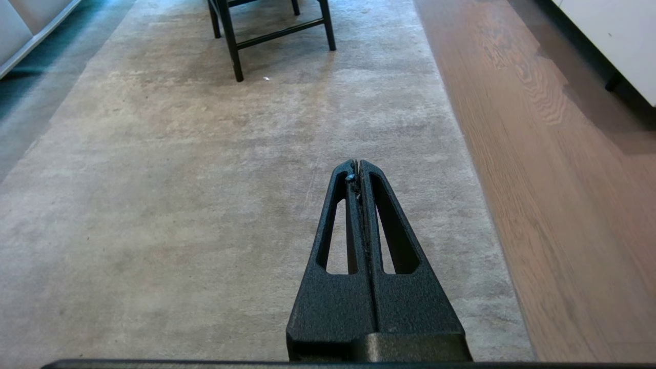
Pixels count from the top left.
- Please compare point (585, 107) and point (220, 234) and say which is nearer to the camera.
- Point (220, 234)
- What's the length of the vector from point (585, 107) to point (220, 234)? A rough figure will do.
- About 1.21 m
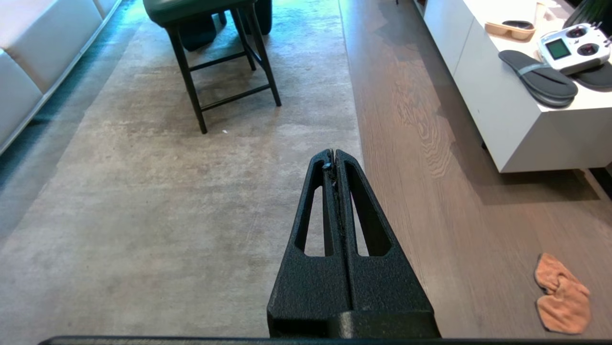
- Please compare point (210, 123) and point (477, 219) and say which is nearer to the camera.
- Point (477, 219)
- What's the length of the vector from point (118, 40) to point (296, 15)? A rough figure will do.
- About 1.24 m
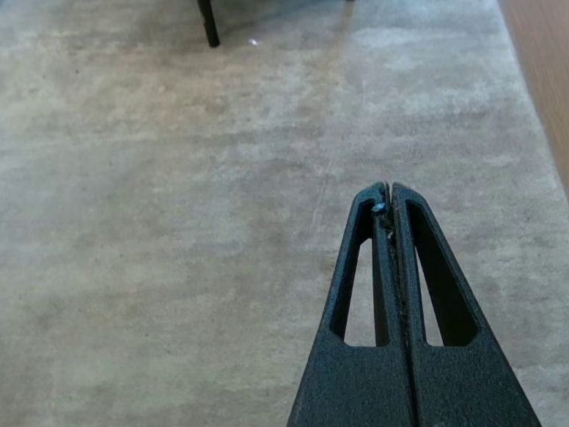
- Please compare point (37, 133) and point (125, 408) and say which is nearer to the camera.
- Point (125, 408)
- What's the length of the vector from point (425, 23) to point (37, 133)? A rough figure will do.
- About 0.99 m
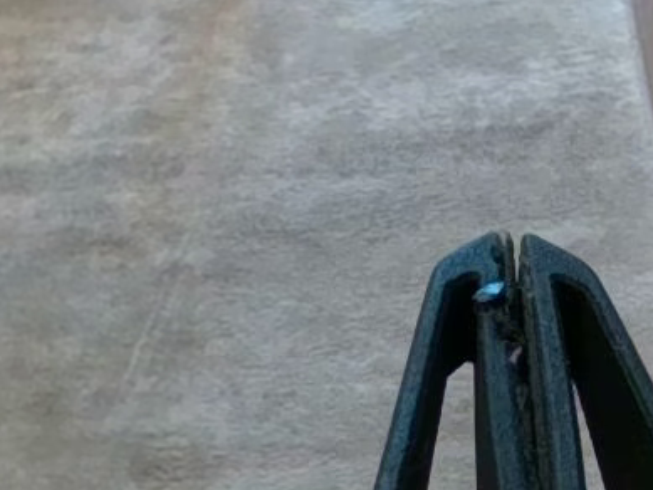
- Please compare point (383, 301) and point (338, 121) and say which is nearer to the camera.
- Point (383, 301)
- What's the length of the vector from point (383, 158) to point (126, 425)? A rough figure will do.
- About 0.36 m
